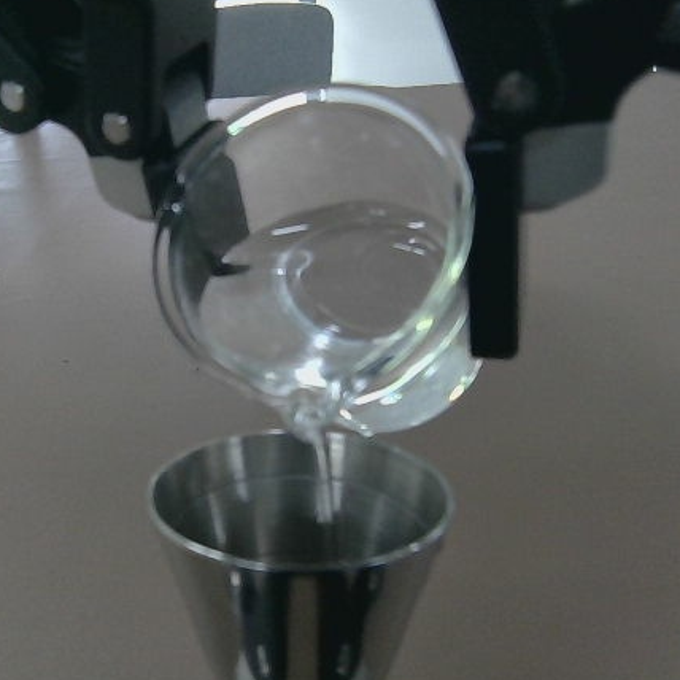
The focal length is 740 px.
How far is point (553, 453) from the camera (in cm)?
38.6
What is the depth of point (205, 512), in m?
0.13
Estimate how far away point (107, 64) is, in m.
0.11
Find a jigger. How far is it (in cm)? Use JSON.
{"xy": [285, 607], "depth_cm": 10.8}
